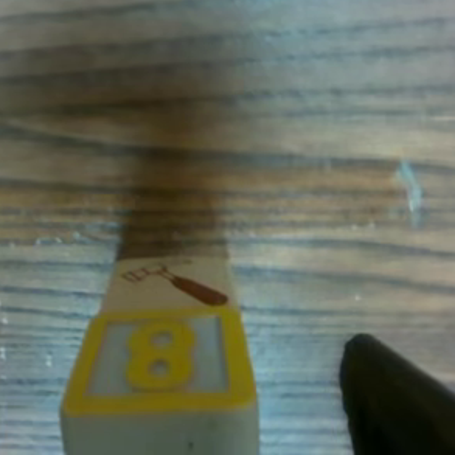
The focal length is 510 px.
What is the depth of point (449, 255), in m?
0.131
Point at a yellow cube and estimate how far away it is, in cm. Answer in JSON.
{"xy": [162, 395], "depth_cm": 7.4}
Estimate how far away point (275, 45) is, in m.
0.120
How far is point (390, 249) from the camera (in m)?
0.131
